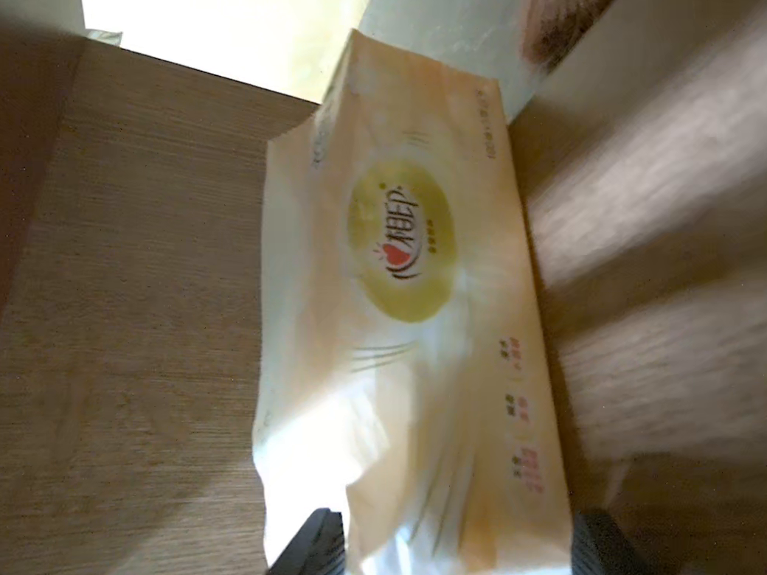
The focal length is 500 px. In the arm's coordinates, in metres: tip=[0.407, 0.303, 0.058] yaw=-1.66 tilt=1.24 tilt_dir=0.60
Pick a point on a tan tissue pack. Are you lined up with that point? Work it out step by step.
Tan tissue pack: pixel (436, 339)
Where the gripper would land, going straight down: (452, 535)
Error right in the image ≈ 0.001 m
Error up in the image ≈ 0.035 m
Image right, in the arm's axes = (cos(yaw), sin(yaw)) = (cos(-1.66), sin(-1.66)) = (-0.089, -0.996)
Image up, in the arm's axes = (-sin(yaw), cos(yaw)) = (0.996, -0.089)
Move = error right · image right + error up · image up = 0.001 · (-0.089, -0.996) + 0.035 · (0.996, -0.089) = (0.035, -0.004) m
New position = tip + move = (0.407, 0.303) + (0.035, -0.004) = (0.442, 0.299) m
Distance to move = √(0.035² + (-0.004)²) = 0.035 m
Lined up (within 0.02 m)? 0.035 ≥ 0.02, so no
